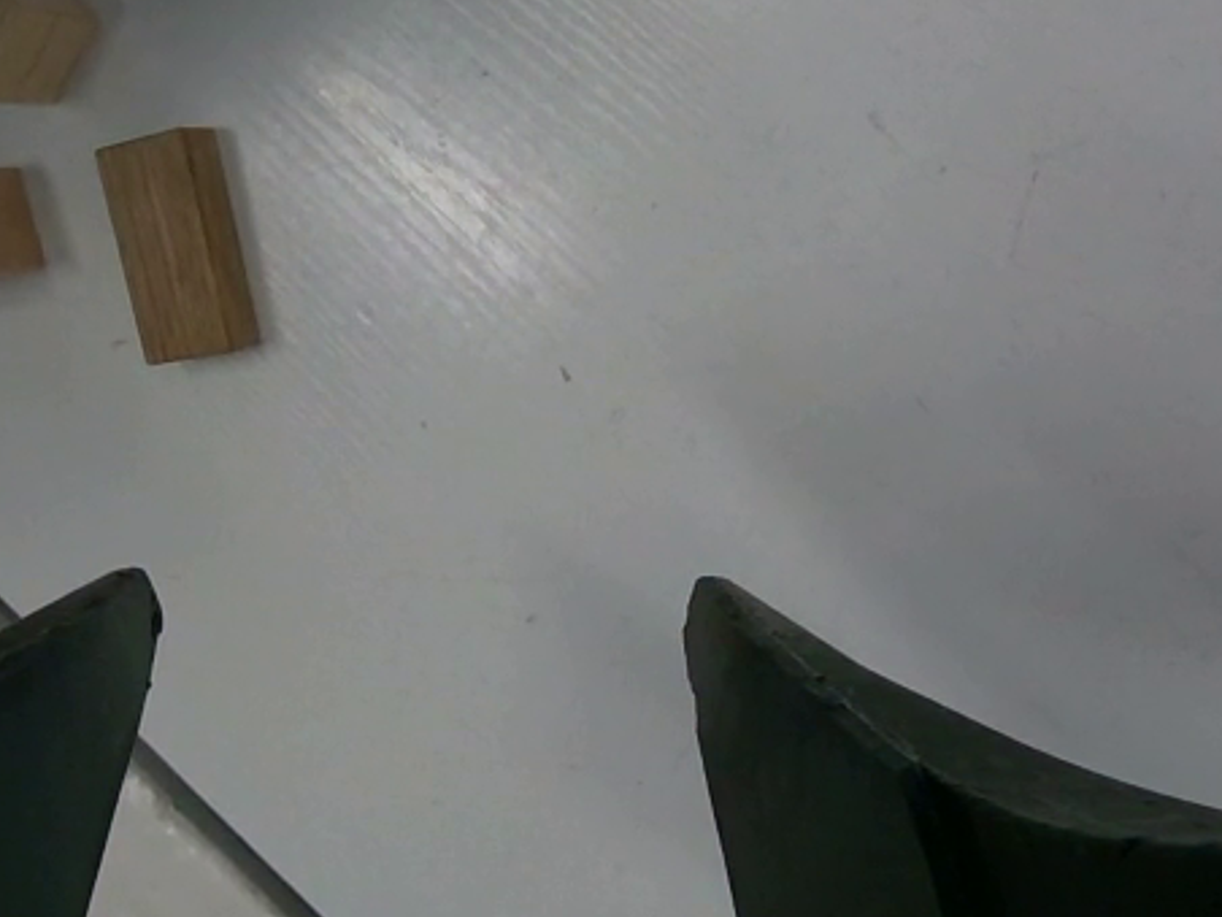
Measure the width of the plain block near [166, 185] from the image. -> 3.2 centimetres.
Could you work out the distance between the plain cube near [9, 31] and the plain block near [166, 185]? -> 5.3 centimetres.
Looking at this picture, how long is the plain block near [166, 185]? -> 5.9 centimetres.
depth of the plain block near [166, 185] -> 27.8 centimetres.
